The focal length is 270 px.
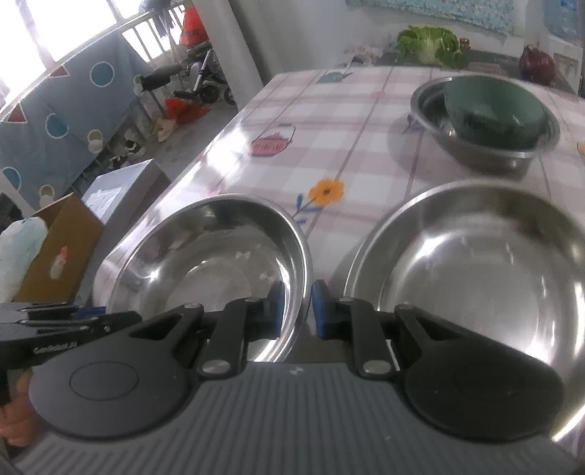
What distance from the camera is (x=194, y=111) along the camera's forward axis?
79.56 inches

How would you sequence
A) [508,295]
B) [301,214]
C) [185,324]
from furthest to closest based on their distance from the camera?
[301,214]
[508,295]
[185,324]

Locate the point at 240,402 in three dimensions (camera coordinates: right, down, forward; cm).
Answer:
(-1.2, 3.4, 4.6)

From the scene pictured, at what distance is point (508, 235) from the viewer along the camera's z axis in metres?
0.169

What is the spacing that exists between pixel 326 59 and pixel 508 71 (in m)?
1.432

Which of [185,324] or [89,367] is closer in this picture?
[89,367]

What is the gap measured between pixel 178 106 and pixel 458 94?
2298mm

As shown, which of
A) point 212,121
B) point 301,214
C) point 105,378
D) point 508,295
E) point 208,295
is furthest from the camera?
point 212,121

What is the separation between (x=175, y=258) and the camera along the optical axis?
217 mm

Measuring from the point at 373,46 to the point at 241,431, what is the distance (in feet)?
7.169

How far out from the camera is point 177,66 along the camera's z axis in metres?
1.780

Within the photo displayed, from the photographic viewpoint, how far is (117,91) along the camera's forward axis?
185.1cm

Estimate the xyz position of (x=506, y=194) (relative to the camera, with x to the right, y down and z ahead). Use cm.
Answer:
(15.6, -2.5, 16.7)

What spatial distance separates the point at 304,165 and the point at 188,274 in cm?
17.2

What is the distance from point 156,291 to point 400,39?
67.4cm

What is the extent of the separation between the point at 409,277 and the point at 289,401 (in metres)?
0.155

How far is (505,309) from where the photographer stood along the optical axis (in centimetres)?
14.5

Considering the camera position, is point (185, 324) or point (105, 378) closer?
point (105, 378)

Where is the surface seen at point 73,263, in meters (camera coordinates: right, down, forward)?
(-0.494, 0.079, 0.452)

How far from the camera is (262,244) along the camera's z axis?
201mm

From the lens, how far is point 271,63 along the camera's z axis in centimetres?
150.3

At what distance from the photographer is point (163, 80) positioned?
175.9cm

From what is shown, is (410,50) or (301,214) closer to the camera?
(301,214)
